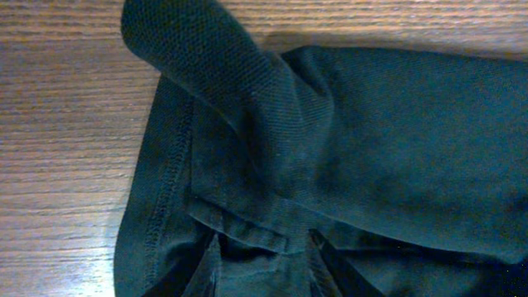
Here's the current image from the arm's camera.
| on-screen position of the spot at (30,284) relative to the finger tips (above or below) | below |
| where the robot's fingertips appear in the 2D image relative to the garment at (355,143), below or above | below |
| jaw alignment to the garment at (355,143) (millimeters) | right by 43, up by 20 |
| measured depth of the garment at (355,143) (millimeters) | 124 |
